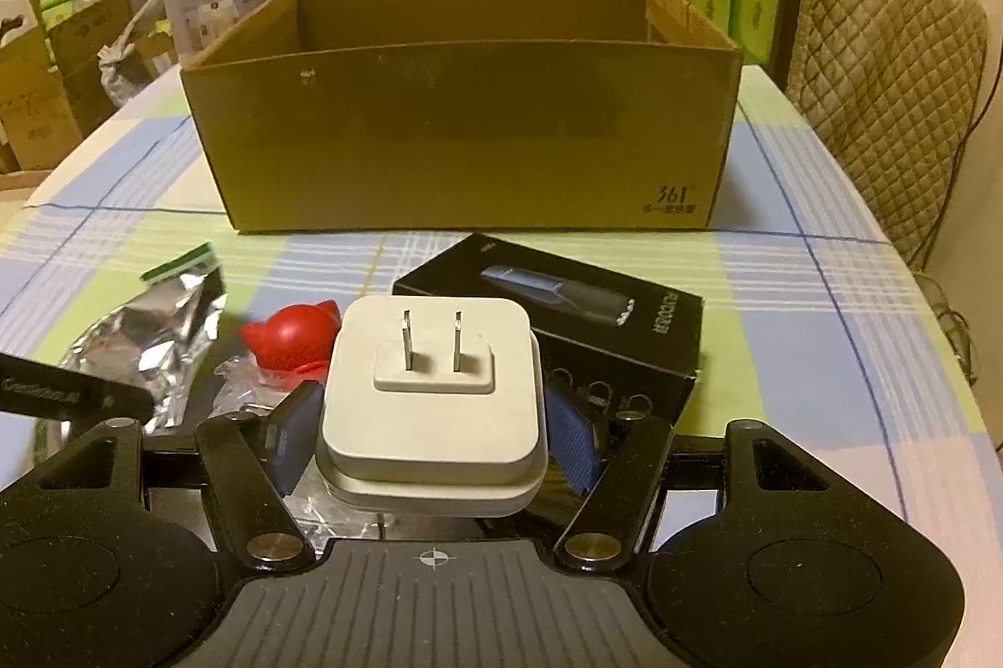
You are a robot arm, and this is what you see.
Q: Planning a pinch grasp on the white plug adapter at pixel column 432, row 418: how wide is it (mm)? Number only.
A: 50
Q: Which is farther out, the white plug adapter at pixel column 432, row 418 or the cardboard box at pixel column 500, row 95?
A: cardboard box
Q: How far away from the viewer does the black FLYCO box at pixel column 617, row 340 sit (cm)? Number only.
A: 19.8
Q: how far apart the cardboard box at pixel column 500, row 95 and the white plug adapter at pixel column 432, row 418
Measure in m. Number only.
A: 0.216
